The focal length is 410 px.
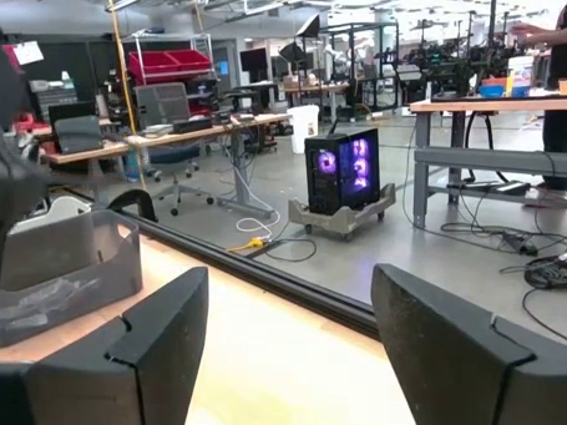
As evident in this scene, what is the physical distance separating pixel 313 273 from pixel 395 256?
1.605ft

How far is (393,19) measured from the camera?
14.748ft

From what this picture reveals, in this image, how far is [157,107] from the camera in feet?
9.87

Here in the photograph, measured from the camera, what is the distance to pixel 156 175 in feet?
13.35

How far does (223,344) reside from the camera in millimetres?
376

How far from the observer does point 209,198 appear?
11.261 ft

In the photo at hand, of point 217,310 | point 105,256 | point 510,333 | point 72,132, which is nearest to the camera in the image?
point 510,333

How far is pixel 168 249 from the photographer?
62.1 cm

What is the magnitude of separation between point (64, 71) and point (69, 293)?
4.72 meters

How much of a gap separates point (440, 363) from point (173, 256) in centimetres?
55.1

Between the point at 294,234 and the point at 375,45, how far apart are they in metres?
2.94

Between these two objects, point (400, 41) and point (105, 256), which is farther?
point (400, 41)

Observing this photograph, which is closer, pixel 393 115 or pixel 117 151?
pixel 117 151

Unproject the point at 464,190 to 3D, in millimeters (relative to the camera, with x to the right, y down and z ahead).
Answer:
(1112, -139, 2606)

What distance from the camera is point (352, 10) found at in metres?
4.59

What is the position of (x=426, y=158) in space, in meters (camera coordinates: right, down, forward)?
(0.744, -0.281, 2.187)

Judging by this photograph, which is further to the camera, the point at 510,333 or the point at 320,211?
the point at 320,211

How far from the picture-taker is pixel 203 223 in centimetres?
302.1

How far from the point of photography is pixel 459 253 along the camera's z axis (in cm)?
229.6

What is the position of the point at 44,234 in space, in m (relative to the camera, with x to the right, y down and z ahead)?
(-0.325, 0.030, 0.521)

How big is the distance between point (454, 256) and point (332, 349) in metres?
2.10

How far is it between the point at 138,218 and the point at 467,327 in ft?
2.40

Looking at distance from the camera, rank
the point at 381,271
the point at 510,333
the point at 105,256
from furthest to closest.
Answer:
1. the point at 105,256
2. the point at 381,271
3. the point at 510,333
